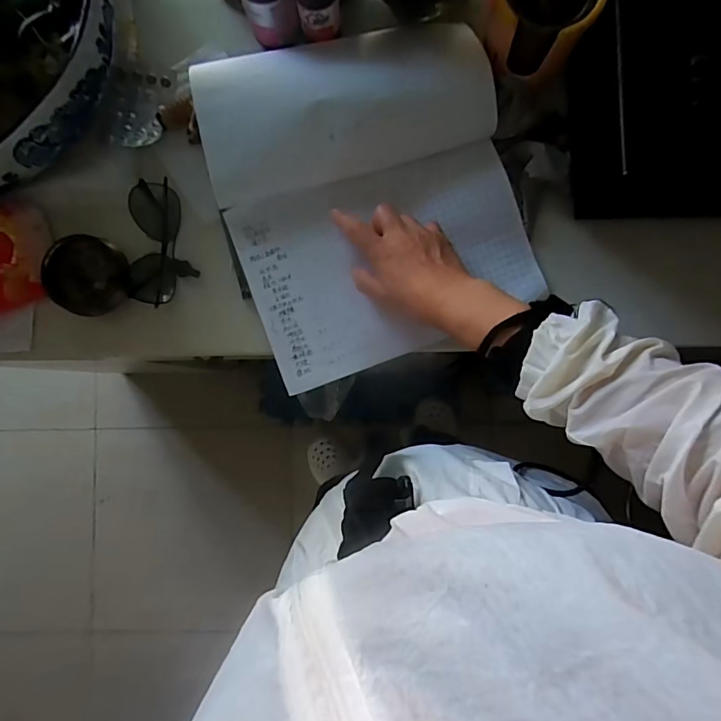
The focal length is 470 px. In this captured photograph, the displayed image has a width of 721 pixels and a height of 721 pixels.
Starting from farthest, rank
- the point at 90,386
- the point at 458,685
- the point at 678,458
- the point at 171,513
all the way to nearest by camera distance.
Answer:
the point at 171,513
the point at 90,386
the point at 678,458
the point at 458,685

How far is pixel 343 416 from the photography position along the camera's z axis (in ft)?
4.553

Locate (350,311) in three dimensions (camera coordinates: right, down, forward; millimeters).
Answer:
(-10, -53, 503)

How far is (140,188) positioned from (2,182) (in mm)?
133

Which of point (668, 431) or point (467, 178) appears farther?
point (467, 178)

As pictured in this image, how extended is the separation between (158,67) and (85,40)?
3.36 inches

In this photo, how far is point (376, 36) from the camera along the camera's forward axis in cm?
50.5

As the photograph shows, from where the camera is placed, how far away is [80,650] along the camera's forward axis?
4.685ft

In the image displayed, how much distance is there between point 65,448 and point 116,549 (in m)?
0.358

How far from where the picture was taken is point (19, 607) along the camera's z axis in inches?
56.98

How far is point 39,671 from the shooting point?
1.428 metres

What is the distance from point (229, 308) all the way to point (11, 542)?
1.480 meters

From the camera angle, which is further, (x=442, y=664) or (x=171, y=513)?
(x=171, y=513)

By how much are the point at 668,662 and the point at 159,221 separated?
1.739 ft

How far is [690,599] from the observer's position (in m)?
0.169

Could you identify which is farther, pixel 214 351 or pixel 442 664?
pixel 214 351

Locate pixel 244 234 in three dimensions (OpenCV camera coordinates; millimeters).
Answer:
(-125, -136, 505)

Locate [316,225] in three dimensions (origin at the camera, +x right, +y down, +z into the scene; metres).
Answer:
(-0.047, -0.145, 0.501)

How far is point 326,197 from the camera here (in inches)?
19.40

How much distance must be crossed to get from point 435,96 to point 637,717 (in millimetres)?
489

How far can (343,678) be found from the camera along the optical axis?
178 millimetres

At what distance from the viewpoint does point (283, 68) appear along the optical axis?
1.507 feet

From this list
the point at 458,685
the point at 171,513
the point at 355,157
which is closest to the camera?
the point at 458,685
